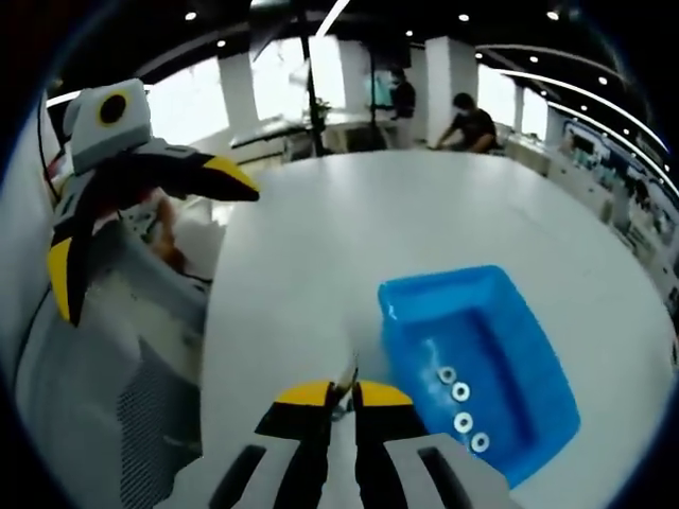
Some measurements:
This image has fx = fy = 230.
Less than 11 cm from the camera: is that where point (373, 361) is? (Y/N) N
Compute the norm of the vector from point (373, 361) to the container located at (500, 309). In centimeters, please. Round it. Roughly 13 cm
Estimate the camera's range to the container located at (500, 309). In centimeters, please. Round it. Roughly 17 cm
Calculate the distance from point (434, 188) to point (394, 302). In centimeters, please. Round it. Roughly 37 cm
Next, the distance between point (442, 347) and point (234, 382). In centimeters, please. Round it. Roughly 19 cm
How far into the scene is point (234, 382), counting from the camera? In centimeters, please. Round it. Roughly 16 cm
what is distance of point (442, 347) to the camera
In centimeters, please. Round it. Roughly 18 cm
